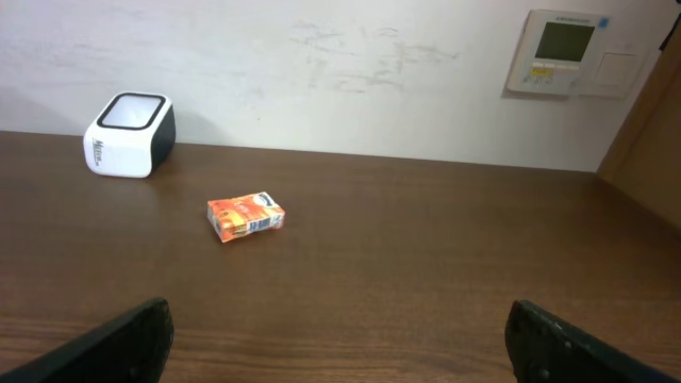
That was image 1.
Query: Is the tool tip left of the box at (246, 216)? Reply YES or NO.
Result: NO.
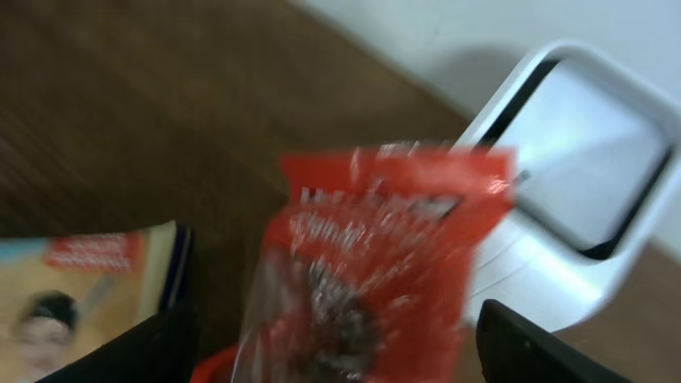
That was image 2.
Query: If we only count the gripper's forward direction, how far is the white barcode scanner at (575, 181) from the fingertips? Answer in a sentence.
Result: The approach depth from the fingertips to the white barcode scanner at (575, 181) is about 0.071 m.
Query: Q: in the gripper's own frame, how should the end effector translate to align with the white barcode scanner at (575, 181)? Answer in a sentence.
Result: The end effector points straight at the white barcode scanner at (575, 181) after shifting 0.107 m to the right and 0.011 m up.
